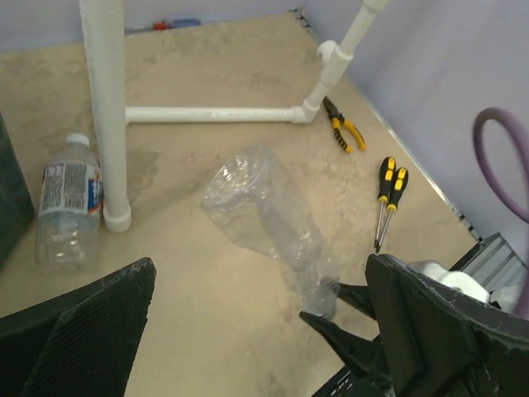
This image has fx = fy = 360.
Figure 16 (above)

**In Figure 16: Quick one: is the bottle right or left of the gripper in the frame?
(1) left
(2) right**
(1) left

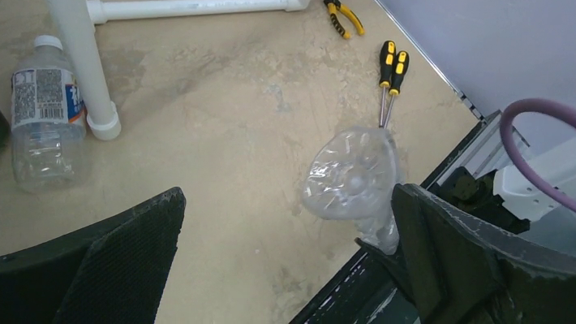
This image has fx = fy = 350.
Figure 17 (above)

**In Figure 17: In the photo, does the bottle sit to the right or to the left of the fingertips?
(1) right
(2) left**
(2) left

